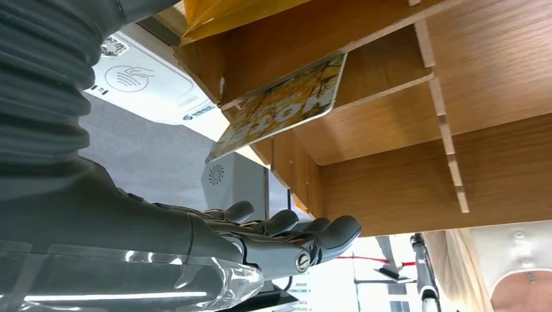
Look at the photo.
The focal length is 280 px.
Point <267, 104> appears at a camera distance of 12.1cm.
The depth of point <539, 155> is 16.7cm.
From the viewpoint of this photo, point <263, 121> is 10.6cm away.
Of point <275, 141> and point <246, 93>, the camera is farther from point <275, 141>.
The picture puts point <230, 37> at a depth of 17.3cm.
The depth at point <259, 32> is 15.8cm.
